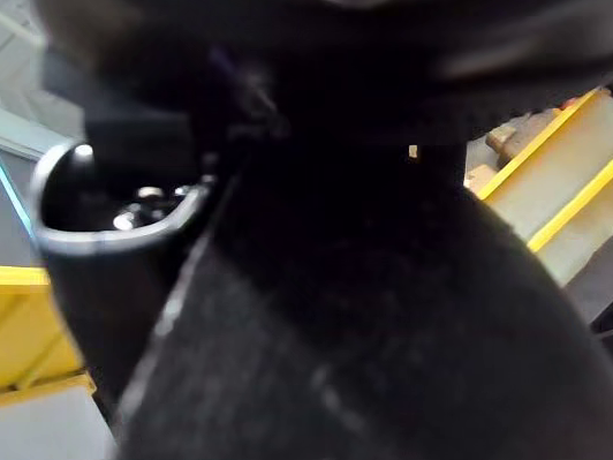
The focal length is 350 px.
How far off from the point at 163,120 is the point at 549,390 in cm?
7.0

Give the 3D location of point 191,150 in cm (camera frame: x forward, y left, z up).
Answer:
(6.0, 1.9, 1.3)

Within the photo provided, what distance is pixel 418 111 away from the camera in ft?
0.180

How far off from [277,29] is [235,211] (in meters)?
0.030

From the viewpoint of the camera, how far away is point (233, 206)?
0.207ft

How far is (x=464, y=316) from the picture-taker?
0.168 ft

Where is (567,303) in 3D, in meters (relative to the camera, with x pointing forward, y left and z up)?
(0.058, -0.046, -0.013)

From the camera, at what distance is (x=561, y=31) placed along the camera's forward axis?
46 mm

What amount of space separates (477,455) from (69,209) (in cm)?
7.2

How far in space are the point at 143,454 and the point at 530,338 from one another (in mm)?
55

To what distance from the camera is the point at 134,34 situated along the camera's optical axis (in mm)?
51

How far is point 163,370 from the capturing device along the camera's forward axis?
4.9cm

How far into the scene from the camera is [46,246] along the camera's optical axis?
59 mm

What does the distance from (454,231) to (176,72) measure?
5.2 cm

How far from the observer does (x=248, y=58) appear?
0.051 m

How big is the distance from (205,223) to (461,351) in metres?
0.044

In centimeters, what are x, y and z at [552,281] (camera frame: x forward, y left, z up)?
(6.1, -4.5, -1.0)

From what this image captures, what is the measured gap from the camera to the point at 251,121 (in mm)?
60
